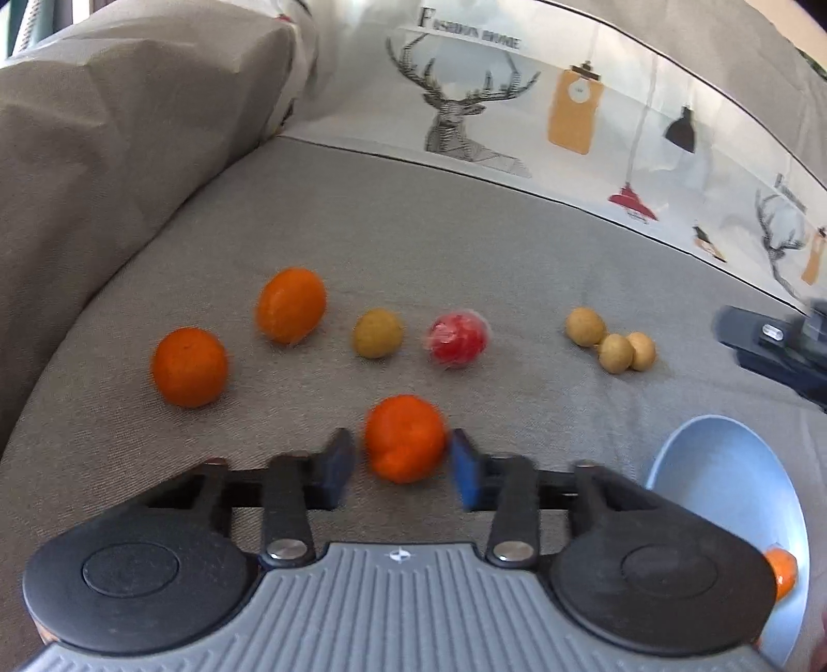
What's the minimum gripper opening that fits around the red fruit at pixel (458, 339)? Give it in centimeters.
Somewhere near 3.4 cm.
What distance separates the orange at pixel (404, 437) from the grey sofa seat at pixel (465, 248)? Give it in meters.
~0.182 m
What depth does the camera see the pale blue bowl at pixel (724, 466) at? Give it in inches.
Depth: 7.4 in.
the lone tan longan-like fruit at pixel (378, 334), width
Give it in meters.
Looks like 0.027 m.
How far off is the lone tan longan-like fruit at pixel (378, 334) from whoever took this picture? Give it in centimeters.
Roughly 19.9 cm.
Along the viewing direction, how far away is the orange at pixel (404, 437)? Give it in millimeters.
Looks like 154 mm.
